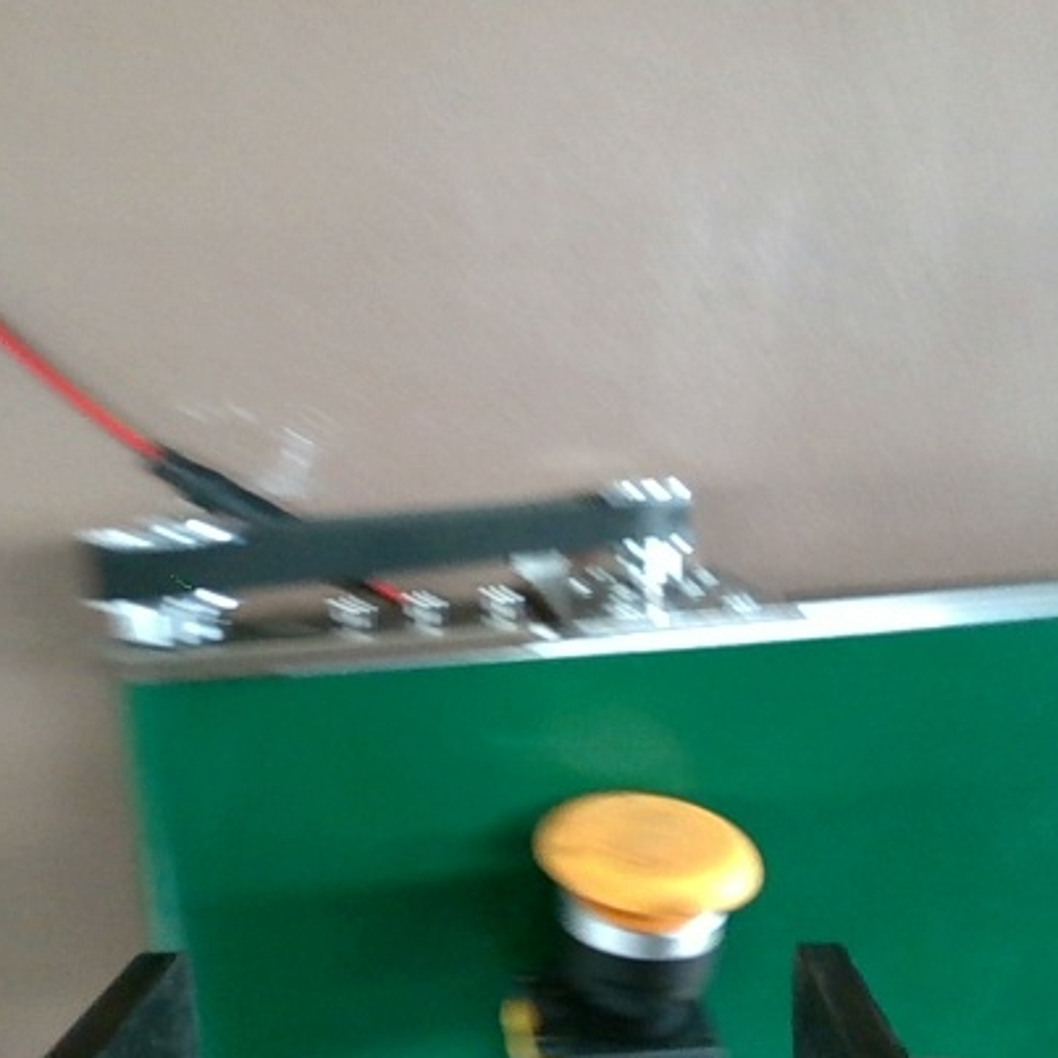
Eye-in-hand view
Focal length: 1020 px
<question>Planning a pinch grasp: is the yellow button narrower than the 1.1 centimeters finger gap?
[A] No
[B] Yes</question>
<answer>A</answer>
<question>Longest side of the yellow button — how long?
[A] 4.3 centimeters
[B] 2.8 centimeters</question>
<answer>A</answer>
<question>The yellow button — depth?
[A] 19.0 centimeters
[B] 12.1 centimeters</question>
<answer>A</answer>
